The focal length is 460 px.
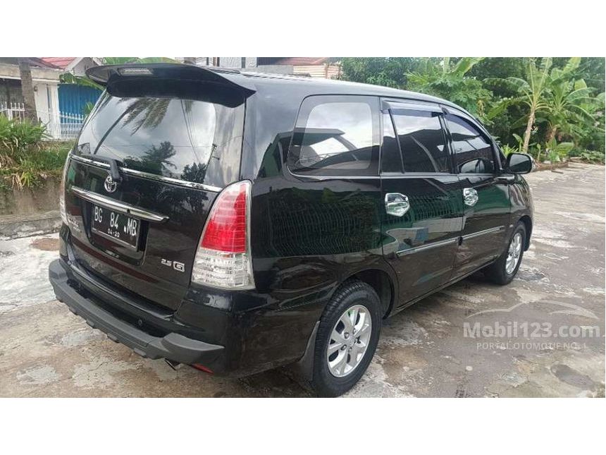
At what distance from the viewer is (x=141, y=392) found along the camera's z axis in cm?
273

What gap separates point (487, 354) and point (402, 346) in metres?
0.64

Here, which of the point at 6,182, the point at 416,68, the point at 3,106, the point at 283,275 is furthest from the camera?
the point at 416,68

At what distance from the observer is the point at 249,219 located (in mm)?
2111

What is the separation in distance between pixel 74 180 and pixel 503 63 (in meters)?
16.3

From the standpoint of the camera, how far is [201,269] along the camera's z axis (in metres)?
2.14

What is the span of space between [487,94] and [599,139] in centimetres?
1062

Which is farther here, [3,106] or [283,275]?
[3,106]

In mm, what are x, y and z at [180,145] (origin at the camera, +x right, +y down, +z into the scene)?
(-597, -397, 2246)

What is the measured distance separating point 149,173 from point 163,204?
0.69ft

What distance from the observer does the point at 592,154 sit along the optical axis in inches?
854

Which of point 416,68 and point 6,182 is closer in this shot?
point 6,182

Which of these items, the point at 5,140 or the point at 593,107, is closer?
the point at 5,140

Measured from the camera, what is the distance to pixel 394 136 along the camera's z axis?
9.71 ft

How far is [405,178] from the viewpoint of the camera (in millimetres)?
2969

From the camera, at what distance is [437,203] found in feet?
10.8

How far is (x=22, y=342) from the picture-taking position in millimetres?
3195

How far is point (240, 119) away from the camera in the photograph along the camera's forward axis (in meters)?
2.16

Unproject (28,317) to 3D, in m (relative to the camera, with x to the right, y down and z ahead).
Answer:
(-2.11, 0.69, 3.56)

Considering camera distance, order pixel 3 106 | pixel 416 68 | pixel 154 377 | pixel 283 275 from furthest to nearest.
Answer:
pixel 416 68 → pixel 3 106 → pixel 154 377 → pixel 283 275

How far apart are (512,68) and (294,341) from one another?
16548 millimetres

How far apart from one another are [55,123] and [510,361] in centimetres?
901

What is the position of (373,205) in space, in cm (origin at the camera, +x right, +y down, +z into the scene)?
(41, -13, 271)
